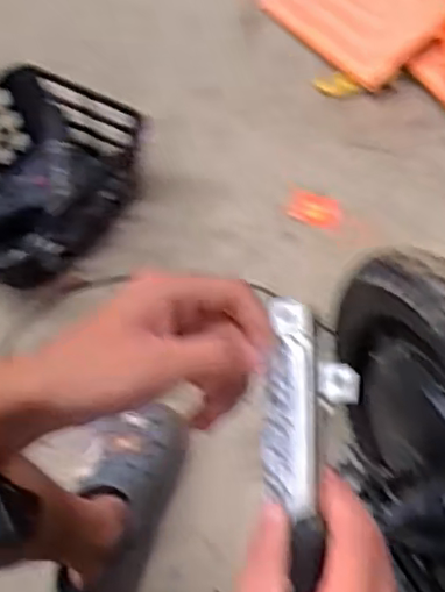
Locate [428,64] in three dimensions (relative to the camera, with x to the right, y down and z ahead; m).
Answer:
(0.337, -0.370, 1.239)

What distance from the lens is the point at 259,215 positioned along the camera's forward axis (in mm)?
1183

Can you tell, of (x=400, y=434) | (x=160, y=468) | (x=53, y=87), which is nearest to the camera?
(x=400, y=434)

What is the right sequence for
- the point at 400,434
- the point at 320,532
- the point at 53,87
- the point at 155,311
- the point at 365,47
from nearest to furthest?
the point at 320,532 < the point at 155,311 < the point at 400,434 < the point at 53,87 < the point at 365,47

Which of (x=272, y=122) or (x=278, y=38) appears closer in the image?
(x=272, y=122)

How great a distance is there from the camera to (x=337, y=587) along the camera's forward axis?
296mm

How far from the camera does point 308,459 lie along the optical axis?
34.6 centimetres

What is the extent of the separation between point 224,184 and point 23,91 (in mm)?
332

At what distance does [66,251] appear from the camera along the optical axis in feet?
3.819

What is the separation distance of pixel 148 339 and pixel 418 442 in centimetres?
35.4

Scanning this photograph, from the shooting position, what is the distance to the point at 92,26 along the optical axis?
154.3 cm

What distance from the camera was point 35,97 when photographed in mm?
1241

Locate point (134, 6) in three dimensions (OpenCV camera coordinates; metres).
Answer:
(-0.149, -0.516, 1.498)

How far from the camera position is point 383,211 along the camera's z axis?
1198mm

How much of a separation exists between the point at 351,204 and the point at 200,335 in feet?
2.916

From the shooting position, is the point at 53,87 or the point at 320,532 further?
the point at 53,87

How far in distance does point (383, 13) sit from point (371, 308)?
0.892 metres

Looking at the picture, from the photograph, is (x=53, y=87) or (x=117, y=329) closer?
(x=117, y=329)

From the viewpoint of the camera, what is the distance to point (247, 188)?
46.27 inches

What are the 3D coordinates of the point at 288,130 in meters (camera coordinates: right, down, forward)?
(0.114, -0.267, 1.279)

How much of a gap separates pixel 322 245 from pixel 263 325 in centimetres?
78.6

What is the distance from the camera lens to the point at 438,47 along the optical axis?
1261 millimetres

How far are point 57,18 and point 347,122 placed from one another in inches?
21.48
